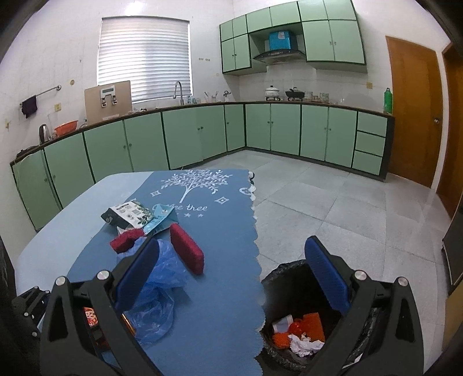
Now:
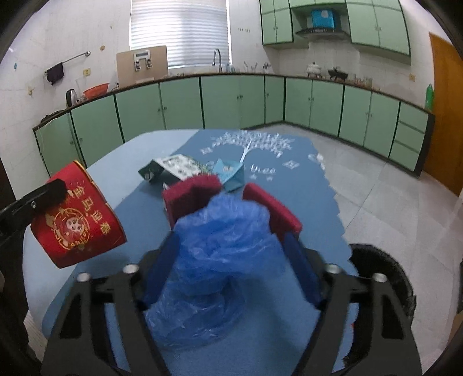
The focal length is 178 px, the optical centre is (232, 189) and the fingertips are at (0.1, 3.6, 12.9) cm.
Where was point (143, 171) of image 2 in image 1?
[104, 216]
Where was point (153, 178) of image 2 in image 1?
[112, 221]
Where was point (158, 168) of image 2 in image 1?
[114, 213]
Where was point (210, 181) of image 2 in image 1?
[138, 233]
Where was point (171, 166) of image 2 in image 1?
[122, 212]
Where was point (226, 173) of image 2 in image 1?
[163, 216]
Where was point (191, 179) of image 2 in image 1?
[127, 232]
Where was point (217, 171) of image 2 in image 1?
[156, 214]
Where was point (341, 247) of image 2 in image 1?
[252, 267]
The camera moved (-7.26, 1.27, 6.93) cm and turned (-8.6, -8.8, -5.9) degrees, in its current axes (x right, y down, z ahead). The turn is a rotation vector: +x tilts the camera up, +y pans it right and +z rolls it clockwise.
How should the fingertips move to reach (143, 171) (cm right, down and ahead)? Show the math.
Same point in image 1: (104, 216)
Lens distortion: too large to triangulate
Depth ≈ 26.2 cm
Right of the camera ≈ -14.4 cm
Down from the camera ≈ -2.9 cm
From the fingertips = (right, down, depth) − fingertips = (-14.4, -2.9, 26.2) − (0.1, 3.6, 12.9) = (-14.5, -6.5, 13.3) cm
Between the fingers? no
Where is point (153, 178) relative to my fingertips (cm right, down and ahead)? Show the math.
Same point in image 1: (112, 221)
Lens distortion: too large to triangulate
Depth ≈ 27.9 cm
Right of the camera ≈ -13.3 cm
Down from the camera ≈ -1.9 cm
From the fingertips = (right, down, depth) − fingertips = (-13.3, -1.9, 27.9) − (0.1, 3.6, 12.9) = (-13.4, -5.5, 15.0) cm
Between the fingers? no
